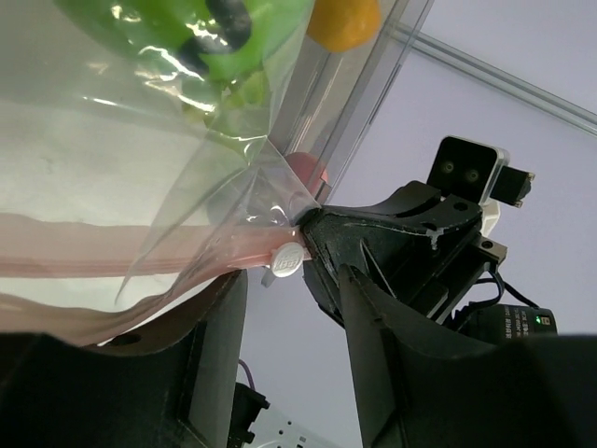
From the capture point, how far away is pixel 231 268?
0.139 m

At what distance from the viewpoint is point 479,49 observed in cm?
72.3

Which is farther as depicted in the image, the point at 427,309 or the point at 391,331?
the point at 427,309

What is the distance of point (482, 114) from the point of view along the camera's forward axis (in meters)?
0.793

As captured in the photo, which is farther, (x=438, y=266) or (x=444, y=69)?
(x=444, y=69)

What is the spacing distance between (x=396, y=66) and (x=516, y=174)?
337 mm

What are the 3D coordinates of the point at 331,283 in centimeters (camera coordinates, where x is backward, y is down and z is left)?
(-16.9, 2.6, -1.5)

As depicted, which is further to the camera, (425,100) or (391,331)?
(425,100)

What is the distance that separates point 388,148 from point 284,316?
43.9cm

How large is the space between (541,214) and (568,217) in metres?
0.056

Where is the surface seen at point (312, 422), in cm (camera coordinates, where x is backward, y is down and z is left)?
(-80.3, 43.3, -2.9)

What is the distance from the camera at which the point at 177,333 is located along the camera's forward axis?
8.0 centimetres

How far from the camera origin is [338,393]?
799mm

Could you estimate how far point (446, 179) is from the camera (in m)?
0.253

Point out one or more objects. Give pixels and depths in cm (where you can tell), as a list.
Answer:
- small white slider [286,262]: 14.8 cm
- pink-red zipper [137,246]

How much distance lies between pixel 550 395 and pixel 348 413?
0.864m

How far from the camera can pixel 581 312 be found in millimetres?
762

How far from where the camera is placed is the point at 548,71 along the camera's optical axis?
683 millimetres
